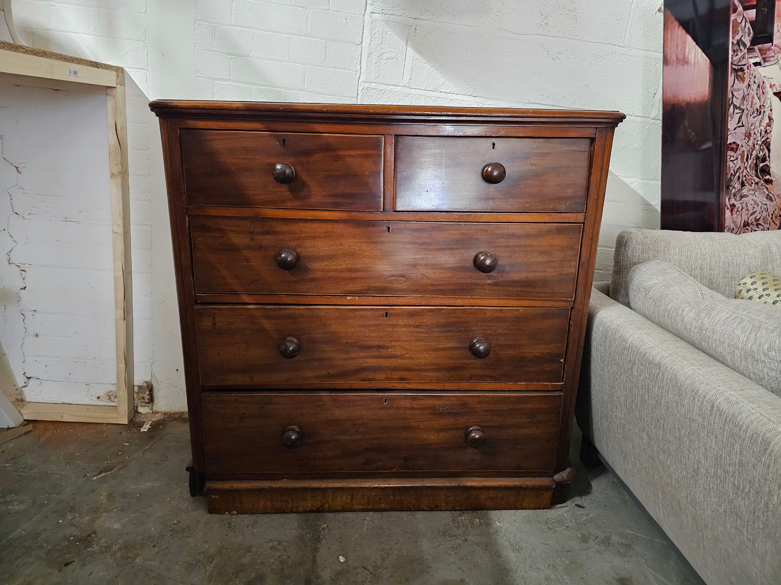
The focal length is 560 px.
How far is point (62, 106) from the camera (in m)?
1.853
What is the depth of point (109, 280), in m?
1.991
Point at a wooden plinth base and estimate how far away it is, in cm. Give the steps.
Pixel: (377, 494)
Edges: (206, 496), (553, 489)
Size in pixels = sqrt((553 - 206)**2 + (496 - 489)**2) = 347 px
Real size ~ 102.2 cm
Distance from the camera = focal length * real size / size in pixels = 560 * 102.2 / 347 = 164.9 cm
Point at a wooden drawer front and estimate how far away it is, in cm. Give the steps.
Pixel: (383, 256)
Edges: (193, 253), (577, 263)
Size in pixels = sqrt((577 - 193)**2 + (263 - 253)**2) = 384 px
Real size ~ 101.6 cm
Distance from the camera = focal length * real size / size in pixels = 560 * 101.6 / 384 = 148.2 cm
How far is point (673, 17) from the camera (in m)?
1.945
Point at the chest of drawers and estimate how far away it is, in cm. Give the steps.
Pixel: (381, 300)
Edges: (182, 324), (592, 273)
Size in pixels = sqrt((592 - 182)**2 + (324 - 273)**2) = 413 px
Real size ~ 111.0 cm
Distance from the camera = focal length * real size / size in pixels = 560 * 111.0 / 413 = 150.5 cm
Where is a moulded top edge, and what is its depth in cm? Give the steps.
Pixel: (375, 111)
Edges: (149, 104), (622, 115)
Size in pixels = sqrt((622 - 149)**2 + (115 - 104)**2) = 473 px
Real size ~ 115.4 cm
Distance from the camera = focal length * real size / size in pixels = 560 * 115.4 / 473 = 136.6 cm
